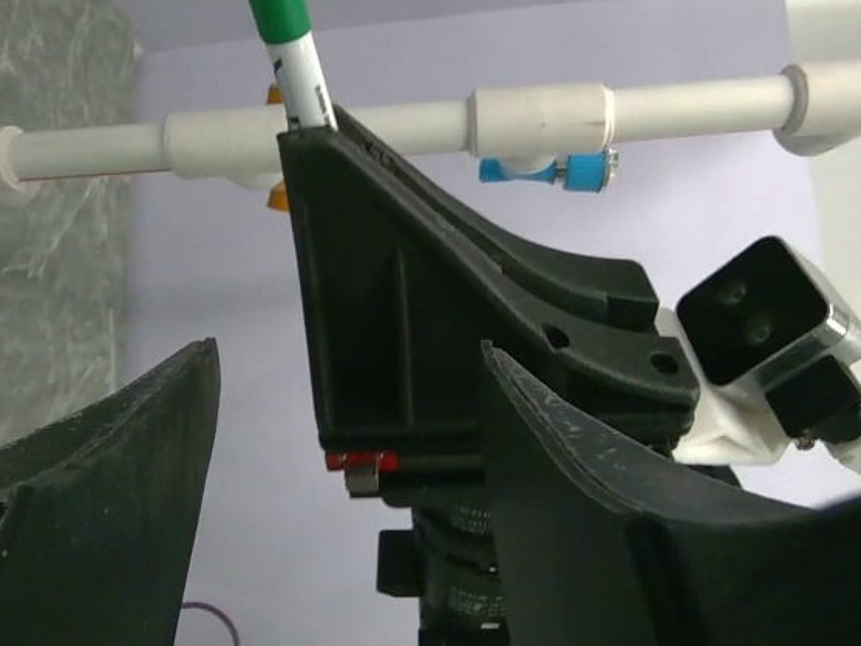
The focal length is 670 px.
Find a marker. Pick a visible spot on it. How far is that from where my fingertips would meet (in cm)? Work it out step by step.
Where the fingertips would meet: at (349, 357), depth ≈ 14.9 cm
Marker: at (285, 5), depth ≈ 12.9 cm
Ahead = object depth - fingertip depth = 12.9 - 14.9 = -2.0 cm
Right of the fingertips ≈ -1.2 cm
Down from the fingertips ≈ -7.1 cm
Straight-line distance = √(ahead² + right² + down²) = √((-2.0)² + (-1.2)² + (-7.1)²) = 7.5 cm
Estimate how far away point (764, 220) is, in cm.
82.1
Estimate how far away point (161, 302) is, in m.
0.878
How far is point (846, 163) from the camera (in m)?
0.868
